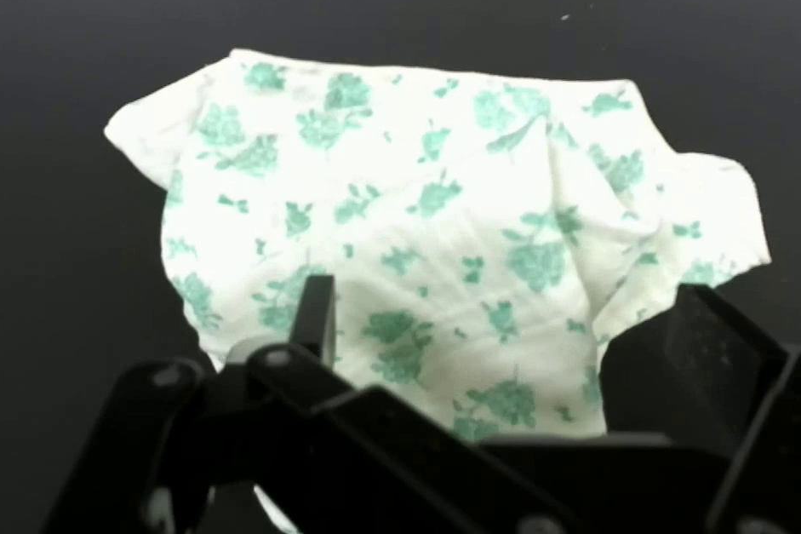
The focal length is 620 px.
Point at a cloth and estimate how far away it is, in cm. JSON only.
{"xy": [420, 211], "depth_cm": 16.3}
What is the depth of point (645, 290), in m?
0.193
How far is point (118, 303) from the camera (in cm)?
23.4
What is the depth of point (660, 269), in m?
0.191
